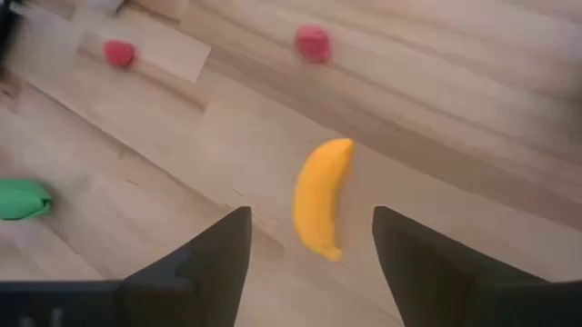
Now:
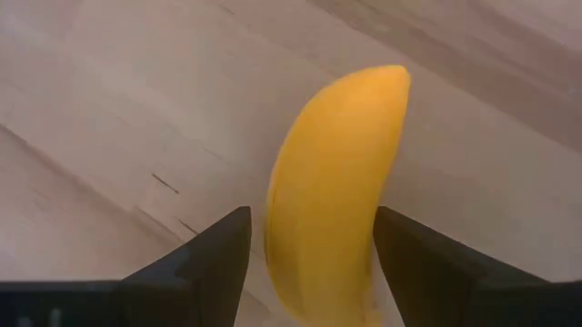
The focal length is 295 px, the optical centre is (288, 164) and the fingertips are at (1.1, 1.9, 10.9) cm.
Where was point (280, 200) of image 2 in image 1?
[297, 195]
